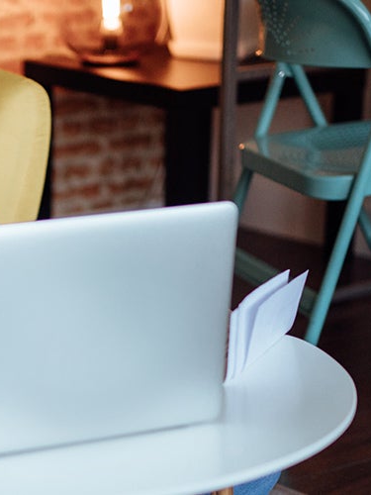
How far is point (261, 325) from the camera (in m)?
1.351
